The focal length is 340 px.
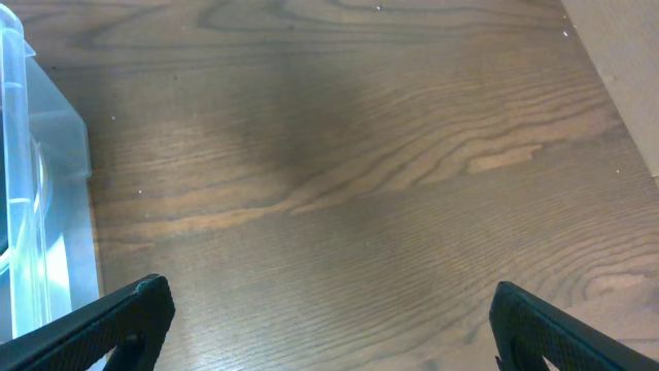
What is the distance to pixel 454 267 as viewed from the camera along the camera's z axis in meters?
0.374

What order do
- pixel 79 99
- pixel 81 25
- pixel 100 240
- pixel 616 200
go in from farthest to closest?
pixel 616 200, pixel 81 25, pixel 79 99, pixel 100 240

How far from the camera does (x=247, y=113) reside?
0.384 m

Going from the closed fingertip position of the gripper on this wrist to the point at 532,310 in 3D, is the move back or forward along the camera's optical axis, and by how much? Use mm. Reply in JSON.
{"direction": "back", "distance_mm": 20}

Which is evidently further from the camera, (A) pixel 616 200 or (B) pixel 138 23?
(A) pixel 616 200

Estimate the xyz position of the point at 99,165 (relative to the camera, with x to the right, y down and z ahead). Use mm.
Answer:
(-233, -19, 340)

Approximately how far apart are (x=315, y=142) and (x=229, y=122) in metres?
0.100

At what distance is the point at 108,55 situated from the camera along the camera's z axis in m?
0.375

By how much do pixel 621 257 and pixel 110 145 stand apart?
0.614 m

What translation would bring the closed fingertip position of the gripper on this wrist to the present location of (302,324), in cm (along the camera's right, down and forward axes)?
(-2.4, 10.4, 23.6)

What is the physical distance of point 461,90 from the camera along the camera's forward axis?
446 mm

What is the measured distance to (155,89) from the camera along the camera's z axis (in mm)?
373

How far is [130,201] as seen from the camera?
1.101 feet

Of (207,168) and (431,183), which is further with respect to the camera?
(431,183)

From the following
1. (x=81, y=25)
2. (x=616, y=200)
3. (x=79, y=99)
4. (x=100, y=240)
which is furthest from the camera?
(x=616, y=200)

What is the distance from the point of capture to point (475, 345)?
35.3cm

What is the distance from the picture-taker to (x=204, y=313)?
31.8 cm

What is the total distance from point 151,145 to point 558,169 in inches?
19.67

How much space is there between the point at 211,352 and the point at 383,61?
388mm

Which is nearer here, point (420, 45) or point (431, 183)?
point (431, 183)

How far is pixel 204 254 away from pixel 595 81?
1.941 ft

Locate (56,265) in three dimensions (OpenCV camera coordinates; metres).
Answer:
(-0.250, 0.075, 0.305)

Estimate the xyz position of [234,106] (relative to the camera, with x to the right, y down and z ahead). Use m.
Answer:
(-0.106, -0.089, 0.383)

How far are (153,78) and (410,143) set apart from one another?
308 mm

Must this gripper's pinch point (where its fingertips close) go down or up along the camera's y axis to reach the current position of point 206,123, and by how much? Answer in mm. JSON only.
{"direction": "up", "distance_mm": 103}

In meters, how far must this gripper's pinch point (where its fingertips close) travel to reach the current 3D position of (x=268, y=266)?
0.258

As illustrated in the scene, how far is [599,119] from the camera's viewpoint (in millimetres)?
474
